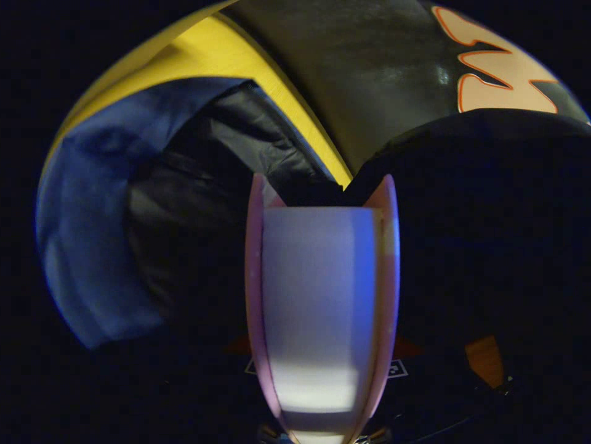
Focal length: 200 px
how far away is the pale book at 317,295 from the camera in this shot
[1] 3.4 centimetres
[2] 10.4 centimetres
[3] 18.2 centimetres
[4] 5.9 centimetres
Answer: 4
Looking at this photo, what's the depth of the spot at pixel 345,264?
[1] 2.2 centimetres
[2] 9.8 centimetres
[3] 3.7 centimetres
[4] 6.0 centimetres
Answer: 4
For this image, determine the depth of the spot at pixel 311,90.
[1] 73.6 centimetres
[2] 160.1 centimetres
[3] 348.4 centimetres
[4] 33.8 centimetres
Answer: 4
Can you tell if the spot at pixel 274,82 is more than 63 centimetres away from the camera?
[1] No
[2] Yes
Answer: 1
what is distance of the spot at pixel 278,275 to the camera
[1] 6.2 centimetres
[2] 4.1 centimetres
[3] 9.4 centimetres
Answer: 1
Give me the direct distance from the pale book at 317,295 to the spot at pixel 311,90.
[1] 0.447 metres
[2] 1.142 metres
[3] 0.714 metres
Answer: 1
